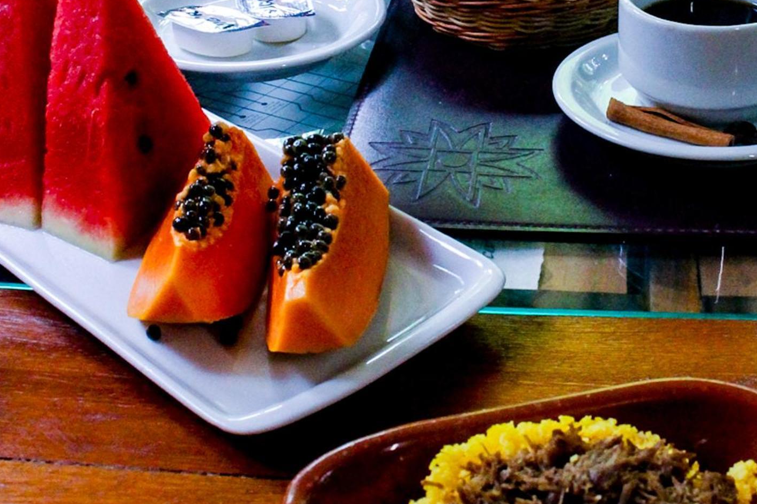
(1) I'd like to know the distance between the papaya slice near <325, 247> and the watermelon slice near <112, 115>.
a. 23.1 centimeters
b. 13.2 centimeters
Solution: b.
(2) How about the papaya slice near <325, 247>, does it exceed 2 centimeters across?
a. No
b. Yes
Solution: b.
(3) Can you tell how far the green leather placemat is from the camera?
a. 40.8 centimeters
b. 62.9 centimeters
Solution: b.
